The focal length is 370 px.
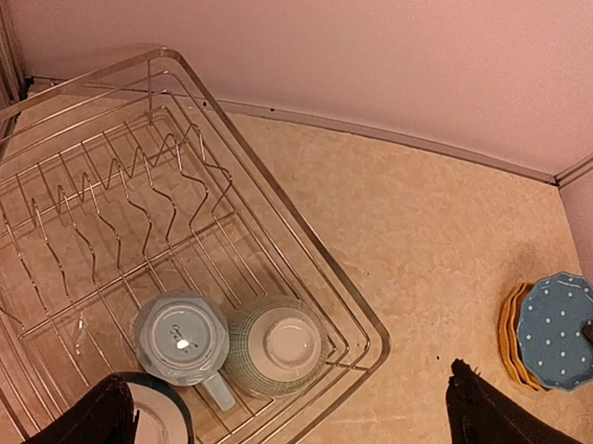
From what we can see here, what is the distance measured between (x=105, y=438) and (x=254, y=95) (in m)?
0.51

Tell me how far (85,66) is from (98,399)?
500 millimetres

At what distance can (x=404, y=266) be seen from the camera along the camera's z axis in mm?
501

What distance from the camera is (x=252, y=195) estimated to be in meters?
0.46

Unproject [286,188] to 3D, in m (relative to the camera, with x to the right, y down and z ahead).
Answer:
(-0.014, -0.044, 0.482)

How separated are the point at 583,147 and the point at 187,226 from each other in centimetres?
87.0

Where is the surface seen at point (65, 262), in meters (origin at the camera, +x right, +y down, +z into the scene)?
(-0.251, 0.046, 0.347)

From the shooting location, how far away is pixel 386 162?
1.858 feet

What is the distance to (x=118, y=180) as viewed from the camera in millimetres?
406

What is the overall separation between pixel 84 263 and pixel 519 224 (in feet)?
2.41

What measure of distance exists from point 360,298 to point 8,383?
37.3 cm

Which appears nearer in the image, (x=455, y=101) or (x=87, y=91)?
(x=87, y=91)

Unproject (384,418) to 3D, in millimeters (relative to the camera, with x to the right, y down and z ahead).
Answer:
(110, 242, 405)

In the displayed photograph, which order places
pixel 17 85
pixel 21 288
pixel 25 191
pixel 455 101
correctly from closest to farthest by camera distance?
pixel 21 288, pixel 25 191, pixel 17 85, pixel 455 101

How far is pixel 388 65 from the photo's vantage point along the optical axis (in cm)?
47.7

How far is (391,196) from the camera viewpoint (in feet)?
1.78

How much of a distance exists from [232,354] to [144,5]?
15.48 inches

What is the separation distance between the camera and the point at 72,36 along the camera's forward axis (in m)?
0.37

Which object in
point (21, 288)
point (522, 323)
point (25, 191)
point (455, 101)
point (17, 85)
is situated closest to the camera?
point (21, 288)

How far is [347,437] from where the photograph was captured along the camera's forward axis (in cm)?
38.1

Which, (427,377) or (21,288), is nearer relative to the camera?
(21,288)

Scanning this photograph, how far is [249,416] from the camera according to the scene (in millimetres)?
357

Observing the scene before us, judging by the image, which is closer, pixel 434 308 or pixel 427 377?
pixel 427 377
